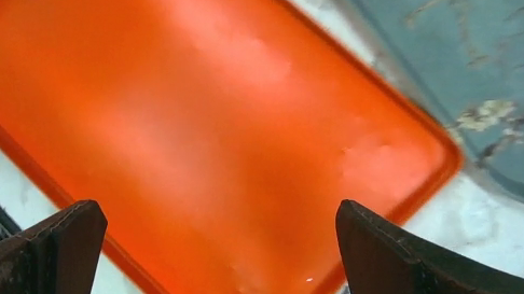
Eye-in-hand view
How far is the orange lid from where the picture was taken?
~11.3 in.
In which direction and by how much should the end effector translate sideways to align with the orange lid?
1.9 in to the left.
